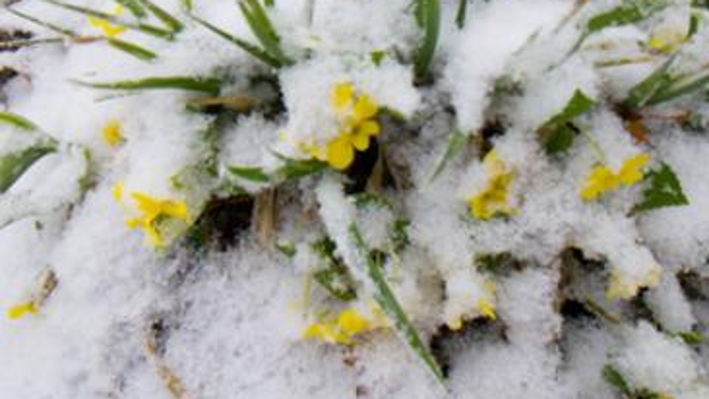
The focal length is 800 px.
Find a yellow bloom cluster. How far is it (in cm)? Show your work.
Position in the image: (351, 126)
Endpoints: (334, 167), (359, 92)
Apparent size = sqrt((359 - 334)^2 + (167 - 92)^2) = 79 px
Physical size ≈ 3.7 cm
Distance = focal length * physical size / apparent size = 800 * 3.7 / 79 = 37.5 cm
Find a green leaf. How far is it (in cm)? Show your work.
Position in the image: (394, 306)
Endpoints: (351, 225), (442, 382)
Apparent size = sqrt((442 - 351)^2 + (382 - 225)^2) = 181 px
Physical size ≈ 7.9 cm
Distance = focal length * physical size / apparent size = 800 * 7.9 / 181 = 34.9 cm
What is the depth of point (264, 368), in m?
0.41
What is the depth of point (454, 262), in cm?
38.1
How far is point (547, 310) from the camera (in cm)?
38.3
